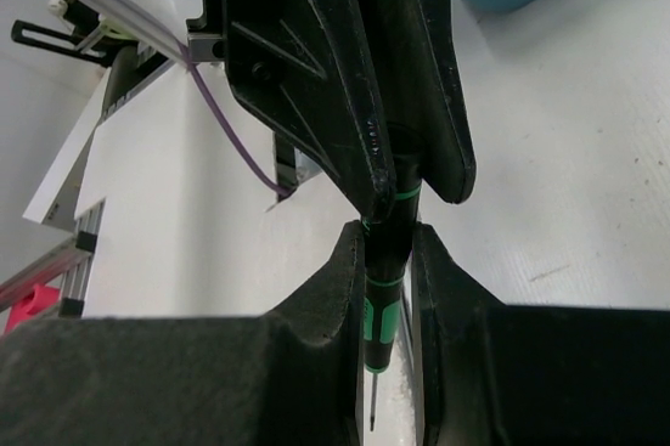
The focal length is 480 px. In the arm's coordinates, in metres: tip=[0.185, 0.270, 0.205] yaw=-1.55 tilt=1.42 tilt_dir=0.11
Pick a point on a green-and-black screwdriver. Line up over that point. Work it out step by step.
Green-and-black screwdriver: pixel (387, 238)
Where the gripper would land: (577, 342)
Error right in the image ≈ 0.004 m
Error up in the image ≈ -0.006 m (as if seen from straight overhead; perspective puts the point's pixel above the landing spot)
Image right, in the arm's axes = (cos(yaw), sin(yaw)) = (cos(-1.55), sin(-1.55)) = (0.021, -1.000)
Image up, in the arm's axes = (-sin(yaw), cos(yaw)) = (1.000, 0.021)
Move = error right × image right + error up × image up = 0.004 × (0.021, -1.000) + (-0.006) × (1.000, 0.021) = (-0.006, -0.004) m
Target = tip + move = (0.185, 0.270) + (-0.006, -0.004) = (0.179, 0.266) m
Length of the move = √((-0.006)² + (-0.004)²) = 0.007 m
Lined up before the move (within 0.02 m)? 0.007 < 0.02, so yes
